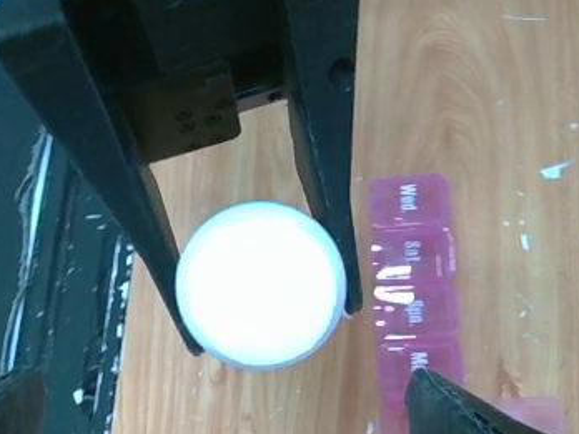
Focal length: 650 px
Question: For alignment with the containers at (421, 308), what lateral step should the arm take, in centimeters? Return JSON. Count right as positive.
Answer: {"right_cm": 8.8}

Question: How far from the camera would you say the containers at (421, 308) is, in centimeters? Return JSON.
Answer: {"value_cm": 31.1}

